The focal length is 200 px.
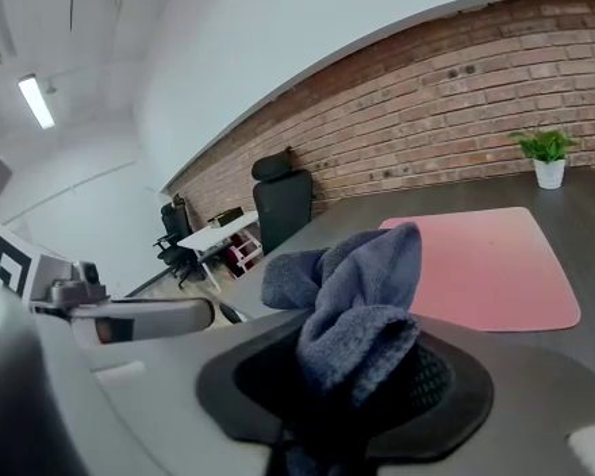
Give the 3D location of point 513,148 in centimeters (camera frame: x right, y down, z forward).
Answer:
(79.0, -31.9, 44.2)

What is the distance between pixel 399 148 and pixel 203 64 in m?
1.54

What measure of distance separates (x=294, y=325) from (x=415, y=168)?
3.002ft

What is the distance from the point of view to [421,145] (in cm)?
69.5

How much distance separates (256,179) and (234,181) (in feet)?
1.98

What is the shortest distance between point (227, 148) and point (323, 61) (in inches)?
46.93

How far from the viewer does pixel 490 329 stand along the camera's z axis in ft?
0.65

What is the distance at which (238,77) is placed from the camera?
1026 millimetres

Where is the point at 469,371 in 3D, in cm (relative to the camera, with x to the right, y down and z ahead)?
(5.1, 4.5, 4.5)

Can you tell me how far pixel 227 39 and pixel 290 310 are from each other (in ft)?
5.12

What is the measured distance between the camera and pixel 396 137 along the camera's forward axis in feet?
2.46

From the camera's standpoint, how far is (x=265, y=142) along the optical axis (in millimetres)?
1317

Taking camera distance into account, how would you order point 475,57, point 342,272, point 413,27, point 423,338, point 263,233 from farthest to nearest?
point 263,233 > point 413,27 > point 475,57 > point 342,272 > point 423,338

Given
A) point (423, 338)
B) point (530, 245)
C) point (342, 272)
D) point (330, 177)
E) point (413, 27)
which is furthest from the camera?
point (330, 177)

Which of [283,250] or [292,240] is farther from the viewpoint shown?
[292,240]

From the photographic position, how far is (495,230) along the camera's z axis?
0.34 m

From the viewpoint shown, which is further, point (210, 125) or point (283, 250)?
point (210, 125)

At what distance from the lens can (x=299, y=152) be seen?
116.6 centimetres

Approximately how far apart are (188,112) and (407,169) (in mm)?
1901

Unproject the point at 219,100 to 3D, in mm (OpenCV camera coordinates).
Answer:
(-588, -922, 1243)

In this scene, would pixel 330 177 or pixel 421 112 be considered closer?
pixel 421 112

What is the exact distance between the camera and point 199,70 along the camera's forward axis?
1252mm

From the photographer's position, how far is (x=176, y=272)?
11.139ft
